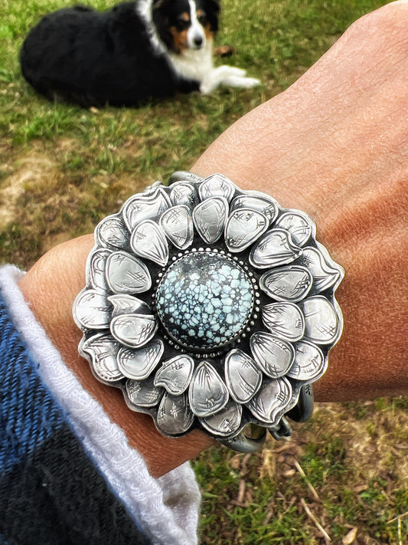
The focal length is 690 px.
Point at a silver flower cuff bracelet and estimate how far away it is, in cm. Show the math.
Position in the image: (209, 310)
Edge pixels: (124, 204), (301, 420)
Span in the image = √((301 − 124)² + (420 − 204)²) = 279 px
True span ≈ 6.6 cm
Distance from the camera = focal length × true span ÷ span in the image = 690 × 6.6 ÷ 279 = 16.3 cm
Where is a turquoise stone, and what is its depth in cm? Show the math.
Position in the image: (204, 300)
Edge pixels: (171, 336), (237, 264)
Span in the image = √((237 − 171)² + (336 − 264)²) = 98 px
True span ≈ 2.3 cm
Distance from the camera = focal length × true span ÷ span in the image = 690 × 2.3 ÷ 98 = 16.2 cm
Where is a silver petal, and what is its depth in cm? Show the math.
Position in the image: (207, 391)
Edge pixels: (205, 361), (208, 415)
Span in the image = √((208 − 205)² + (415 − 361)²) = 54 px
True span ≈ 1.3 cm
Distance from the camera = focal length × true span ÷ span in the image = 690 × 1.3 ÷ 54 = 16.6 cm
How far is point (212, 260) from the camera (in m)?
0.166
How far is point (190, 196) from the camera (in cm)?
17.2
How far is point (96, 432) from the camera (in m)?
0.155
